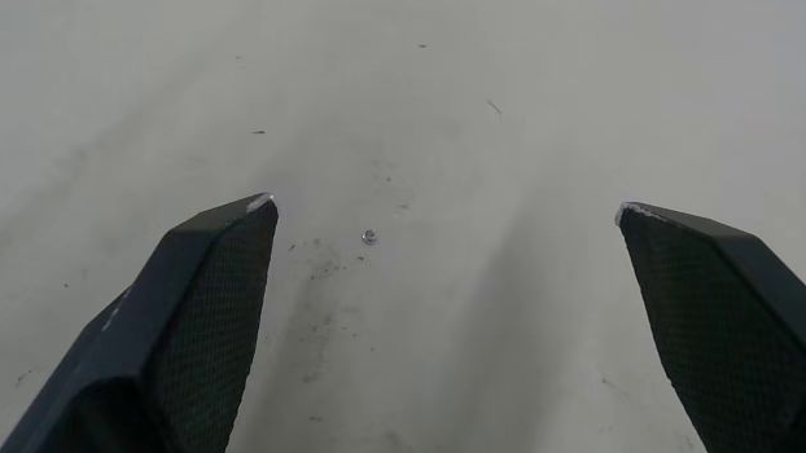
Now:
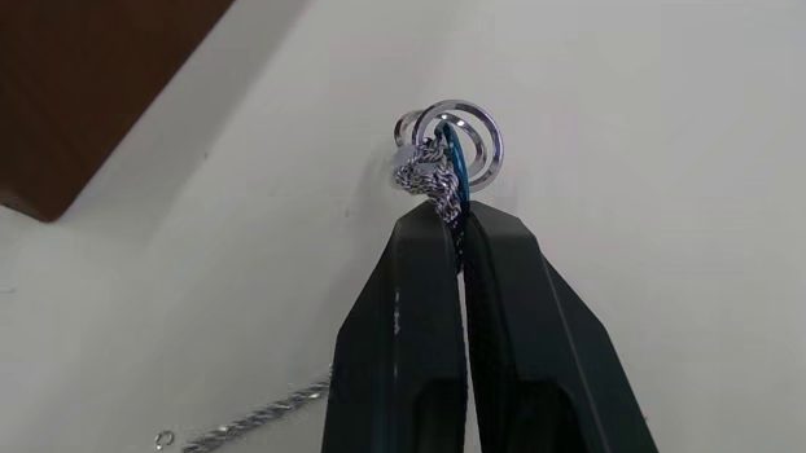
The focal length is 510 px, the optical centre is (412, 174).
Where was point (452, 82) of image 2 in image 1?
out of view
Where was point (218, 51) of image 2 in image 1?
out of view
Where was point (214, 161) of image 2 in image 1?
out of view
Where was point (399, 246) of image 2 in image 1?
on the gripper
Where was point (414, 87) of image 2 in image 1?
out of view
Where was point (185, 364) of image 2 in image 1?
out of view
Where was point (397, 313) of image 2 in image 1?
on the gripper
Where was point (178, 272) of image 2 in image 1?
out of view
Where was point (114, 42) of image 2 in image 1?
out of view
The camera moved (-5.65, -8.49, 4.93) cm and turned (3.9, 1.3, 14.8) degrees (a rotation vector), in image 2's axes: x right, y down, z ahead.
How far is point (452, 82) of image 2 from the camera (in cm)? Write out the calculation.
Same point in image 1: out of view, so can't triangulate
Depth by eye: about 15.0 cm
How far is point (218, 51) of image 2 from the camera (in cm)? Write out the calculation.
Same point in image 1: out of view, so can't triangulate
Depth by eye: about 14.7 cm
